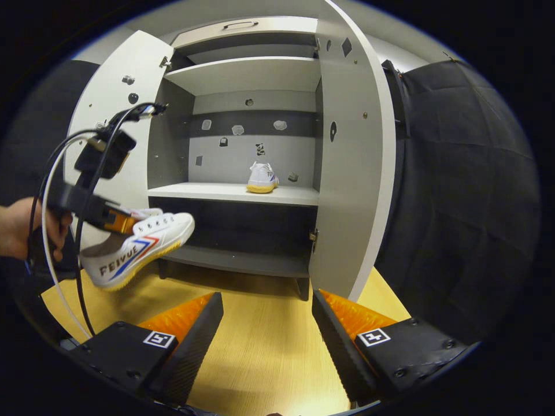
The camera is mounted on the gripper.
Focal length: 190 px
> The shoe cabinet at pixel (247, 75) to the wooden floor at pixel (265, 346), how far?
Around 88.1 cm.
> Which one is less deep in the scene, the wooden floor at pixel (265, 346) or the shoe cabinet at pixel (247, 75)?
The wooden floor is closer.
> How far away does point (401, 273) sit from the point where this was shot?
Looks like 85.0 cm.
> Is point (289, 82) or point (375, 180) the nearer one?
Point (375, 180) is closer to the camera.
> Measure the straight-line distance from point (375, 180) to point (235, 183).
The distance is about 60.9 cm.
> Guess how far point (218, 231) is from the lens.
It's about 68.6 cm away.
